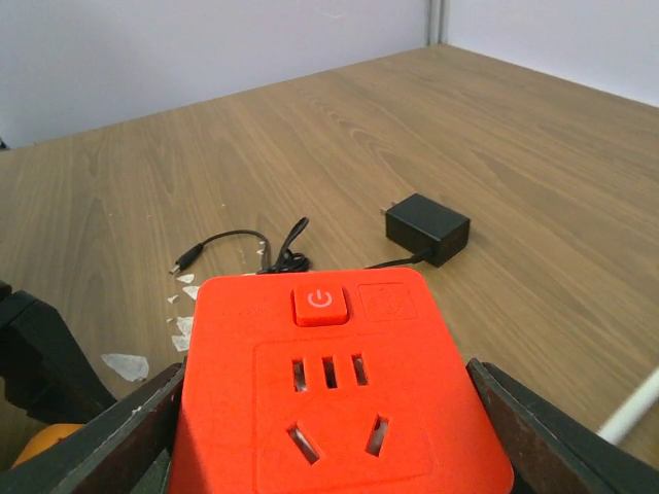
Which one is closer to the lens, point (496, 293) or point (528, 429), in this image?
point (528, 429)
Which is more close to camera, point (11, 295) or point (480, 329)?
point (11, 295)
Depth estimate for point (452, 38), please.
about 70.2 cm
